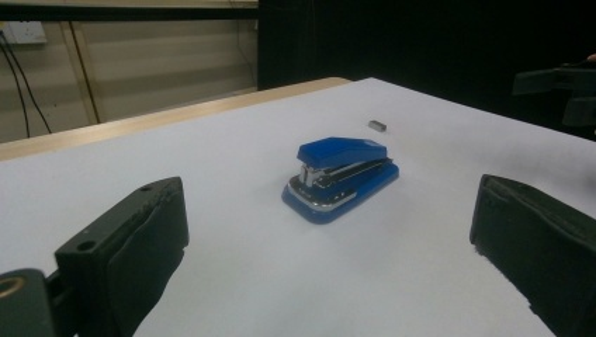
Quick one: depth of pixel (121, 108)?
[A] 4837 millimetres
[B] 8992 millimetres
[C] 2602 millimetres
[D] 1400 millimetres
[D]
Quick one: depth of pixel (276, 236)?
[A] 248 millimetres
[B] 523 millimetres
[A]
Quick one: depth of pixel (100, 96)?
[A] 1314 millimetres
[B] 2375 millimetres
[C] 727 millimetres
[A]
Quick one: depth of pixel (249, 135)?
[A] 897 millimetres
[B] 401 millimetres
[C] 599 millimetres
[B]
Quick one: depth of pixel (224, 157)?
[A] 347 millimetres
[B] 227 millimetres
[A]
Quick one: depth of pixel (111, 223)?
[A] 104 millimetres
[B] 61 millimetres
[B]
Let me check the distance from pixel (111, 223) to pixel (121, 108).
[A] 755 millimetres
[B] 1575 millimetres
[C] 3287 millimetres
[B]
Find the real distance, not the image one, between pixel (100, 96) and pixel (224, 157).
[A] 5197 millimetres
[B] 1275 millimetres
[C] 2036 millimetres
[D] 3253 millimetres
[B]
